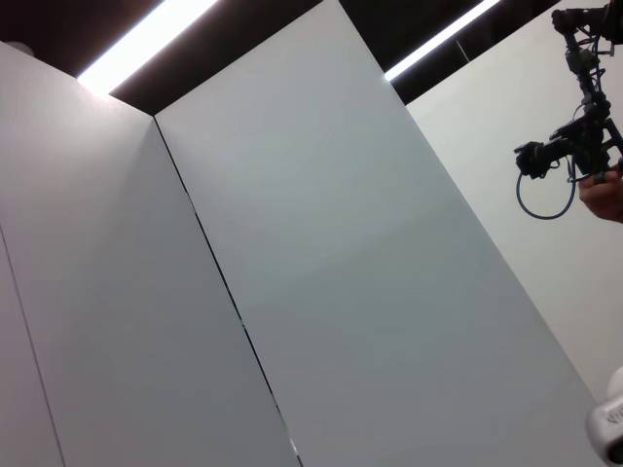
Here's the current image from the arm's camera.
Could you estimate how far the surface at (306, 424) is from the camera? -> Approximately 88.7 centimeters.
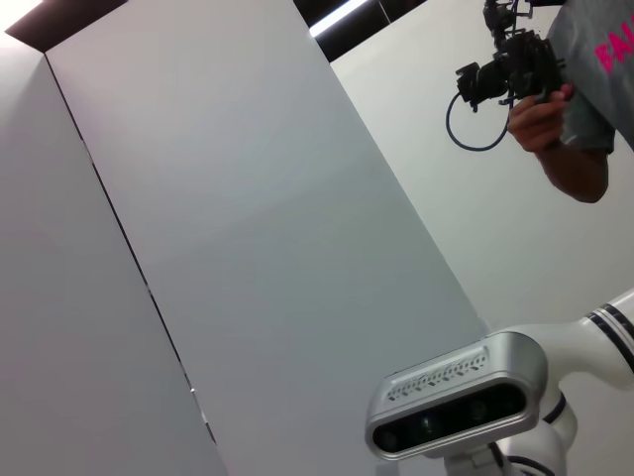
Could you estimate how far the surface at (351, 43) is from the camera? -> Approximately 423.1 centimeters.
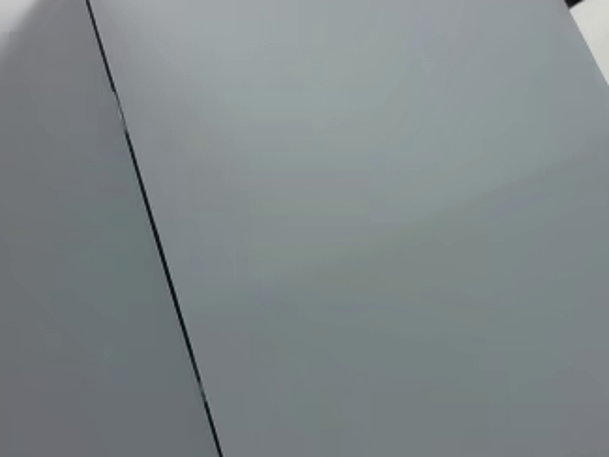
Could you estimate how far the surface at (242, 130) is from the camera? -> Approximately 102.1 centimeters.
